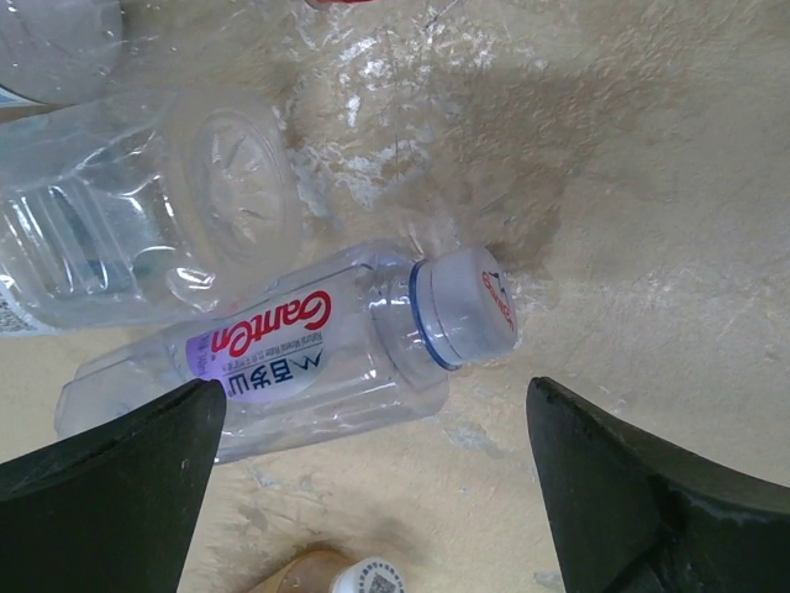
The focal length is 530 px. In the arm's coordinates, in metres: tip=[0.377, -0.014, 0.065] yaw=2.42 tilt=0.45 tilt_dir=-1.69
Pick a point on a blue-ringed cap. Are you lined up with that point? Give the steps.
Blue-ringed cap: pixel (467, 307)
Going straight down, the gripper lands at: (373, 388)
Offset right in the image ≈ 0.024 m
Offset up in the image ≈ 0.027 m
Image right, in the arm's axes = (cos(yaw), sin(yaw)) = (cos(2.42), sin(2.42)) = (-0.751, 0.661)
Image up, in the arm's axes = (-sin(yaw), cos(yaw)) = (-0.661, -0.751)
Move = offset right × image right + offset up × image up = 0.024 × (-0.751, 0.661) + 0.027 × (-0.661, -0.751) = (-0.036, -0.004) m
Goal = tip + move = (0.377, -0.014) + (-0.036, -0.004) = (0.341, -0.018) m
Distance to move = √((-0.036)² + (-0.004)²) = 0.036 m
Lined up (within 0.02 m)? 0.036 ≥ 0.02, so no
